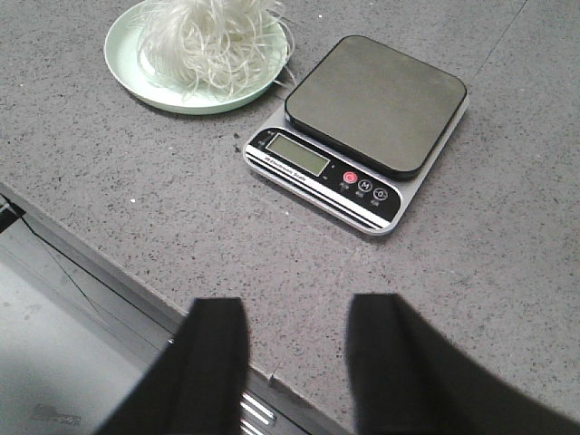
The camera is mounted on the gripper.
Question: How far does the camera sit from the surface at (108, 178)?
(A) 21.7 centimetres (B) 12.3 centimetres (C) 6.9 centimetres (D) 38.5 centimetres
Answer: (D)

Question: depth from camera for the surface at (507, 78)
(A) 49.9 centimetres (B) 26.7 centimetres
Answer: (A)

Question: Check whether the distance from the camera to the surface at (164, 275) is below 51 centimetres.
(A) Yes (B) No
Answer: (A)

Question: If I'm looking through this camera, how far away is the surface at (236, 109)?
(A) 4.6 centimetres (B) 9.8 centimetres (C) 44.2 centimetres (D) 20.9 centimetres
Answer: (C)

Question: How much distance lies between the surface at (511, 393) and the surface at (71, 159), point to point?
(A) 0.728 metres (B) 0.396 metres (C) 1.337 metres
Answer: (B)

